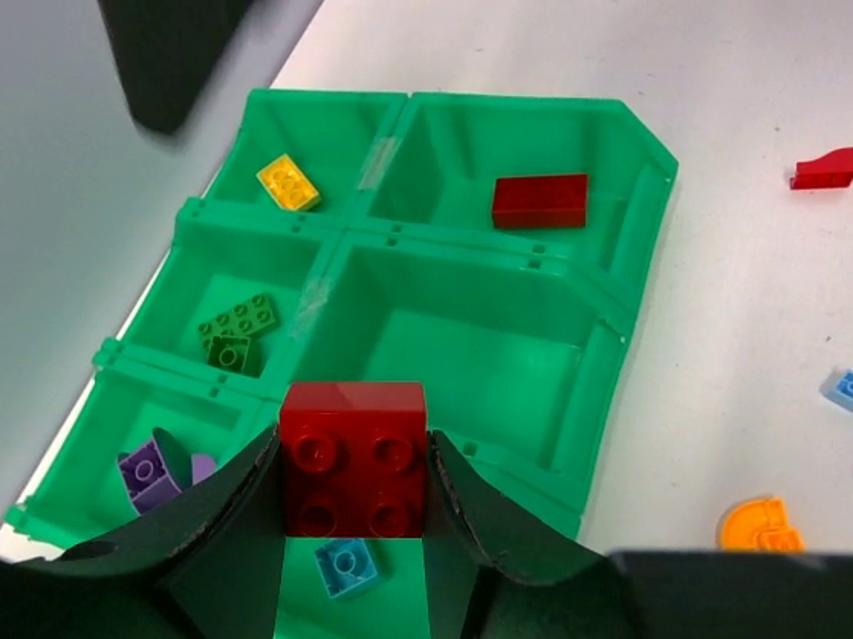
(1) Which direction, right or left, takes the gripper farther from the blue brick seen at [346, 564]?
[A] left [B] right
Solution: B
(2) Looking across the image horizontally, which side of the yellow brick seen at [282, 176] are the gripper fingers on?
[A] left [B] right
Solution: B
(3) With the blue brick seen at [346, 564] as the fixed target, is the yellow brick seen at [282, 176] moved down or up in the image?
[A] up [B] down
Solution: B
